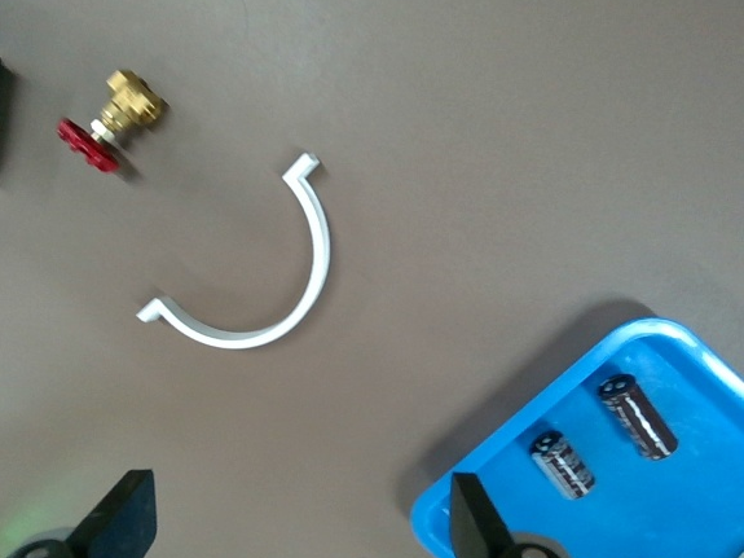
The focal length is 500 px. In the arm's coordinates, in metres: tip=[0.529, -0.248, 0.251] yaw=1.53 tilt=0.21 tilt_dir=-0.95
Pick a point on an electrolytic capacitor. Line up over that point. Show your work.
Electrolytic capacitor: pixel (621, 394)
Spot straight below the gripper: (372, 318)
Error right in the image ≈ 0.185 m
Error up in the image ≈ -0.045 m
Image right, in the arm's axes = (cos(yaw), sin(yaw)) = (cos(1.53), sin(1.53)) = (0.041, 0.999)
Image up, in the arm's axes = (-sin(yaw), cos(yaw)) = (-0.999, 0.041)
Move = error right * image right + error up * image up = 0.185 * (0.041, 0.999) + (-0.045) * (-0.999, 0.041) = (0.053, 0.183) m
New position = tip + move = (0.529, -0.248) + (0.053, 0.183) = (0.582, -0.065) m
Distance to move = sqrt(0.053^2 + 0.183^2) = 0.191 m
Lined up already (within 0.02 m)? 0.191 >= 0.02, so no
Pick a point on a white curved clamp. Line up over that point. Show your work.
White curved clamp: pixel (164, 307)
Spot straight below the gripper: (372, 318)
Error right in the image ≈ -0.172 m
Error up in the image ≈ 0.011 m
Image right, in the arm's axes = (cos(yaw), sin(yaw)) = (cos(1.53), sin(1.53)) = (0.041, 0.999)
Image up, in the arm's axes = (-sin(yaw), cos(yaw)) = (-0.999, 0.041)
Move = error right * image right + error up * image up = -0.172 * (0.041, 0.999) + 0.011 * (-0.999, 0.041) = (-0.018, -0.171) m
New position = tip + move = (0.529, -0.248) + (-0.018, -0.171) = (0.511, -0.419) m
Distance to move = sqrt((-0.018)^2 + (-0.171)^2) = 0.172 m
Lined up already (within 0.02 m)? 0.172 >= 0.02, so no
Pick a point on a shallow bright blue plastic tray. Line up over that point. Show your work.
Shallow bright blue plastic tray: pixel (670, 512)
Spot straight below the gripper: (372, 318)
Error right in the image ≈ 0.245 m
Error up in the image ≈ -0.157 m
Image right, in the arm's axes = (cos(yaw), sin(yaw)) = (cos(1.53), sin(1.53)) = (0.041, 0.999)
Image up, in the arm's axes = (-sin(yaw), cos(yaw)) = (-0.999, 0.041)
Move = error right * image right + error up * image up = 0.245 * (0.041, 0.999) + (-0.157) * (-0.999, 0.041) = (0.167, 0.238) m
New position = tip + move = (0.529, -0.248) + (0.167, 0.238) = (0.696, -0.010) m
Distance to move = sqrt(0.167^2 + 0.238^2) = 0.291 m
Lined up already (within 0.02 m)? 0.291 >= 0.02, so no
